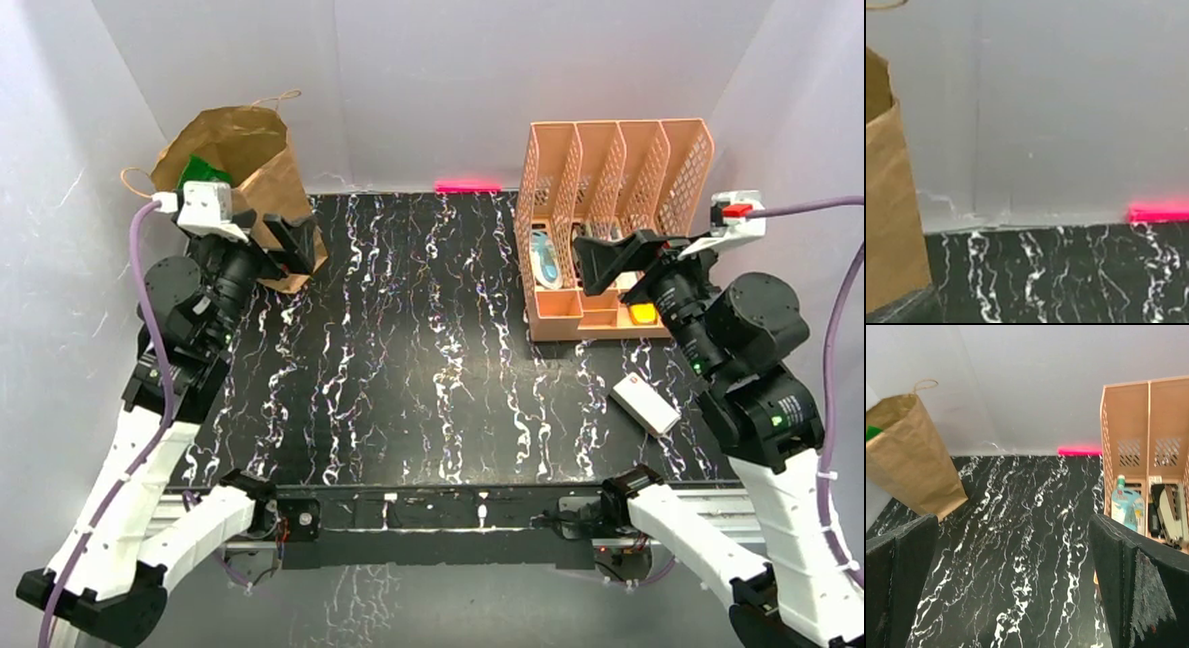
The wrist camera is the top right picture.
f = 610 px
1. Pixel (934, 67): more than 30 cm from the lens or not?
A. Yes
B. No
A. Yes
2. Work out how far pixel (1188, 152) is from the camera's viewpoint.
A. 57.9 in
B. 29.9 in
B. 29.9 in
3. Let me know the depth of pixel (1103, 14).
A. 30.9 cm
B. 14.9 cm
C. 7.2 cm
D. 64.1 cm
D. 64.1 cm
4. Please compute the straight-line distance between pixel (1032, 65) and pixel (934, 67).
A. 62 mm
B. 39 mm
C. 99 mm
C. 99 mm
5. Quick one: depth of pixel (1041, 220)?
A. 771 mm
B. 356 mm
A. 771 mm
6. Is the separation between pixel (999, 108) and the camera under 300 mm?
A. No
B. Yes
A. No
